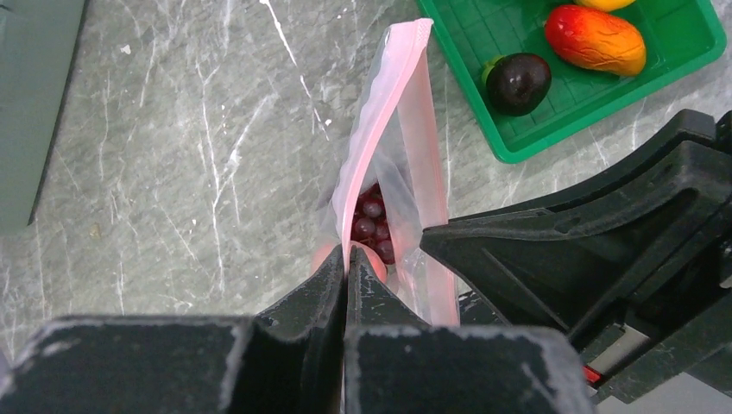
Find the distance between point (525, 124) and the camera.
It's about 43.1 centimeters away.
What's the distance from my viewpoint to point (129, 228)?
Point (129, 228) sits about 46.3 centimeters away.
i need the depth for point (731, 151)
11.0 centimeters or so.
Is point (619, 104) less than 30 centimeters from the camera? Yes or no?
No.
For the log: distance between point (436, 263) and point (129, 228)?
Best guess: 42.1 centimeters.
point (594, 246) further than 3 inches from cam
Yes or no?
Yes.
